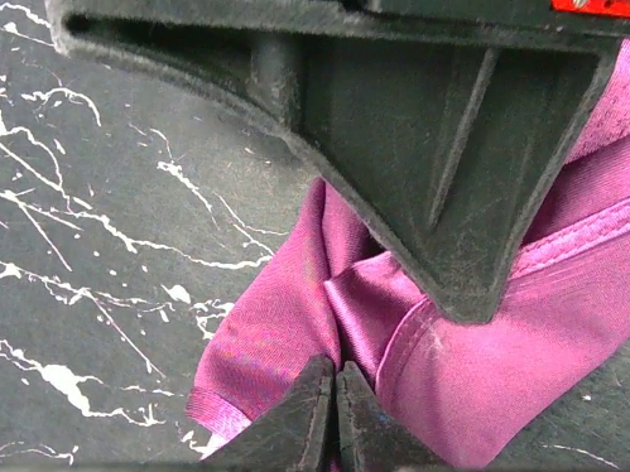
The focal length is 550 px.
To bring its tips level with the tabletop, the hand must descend 3.4 cm.
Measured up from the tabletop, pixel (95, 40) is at 9.7 cm.
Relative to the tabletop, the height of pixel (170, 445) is 0.0 cm.
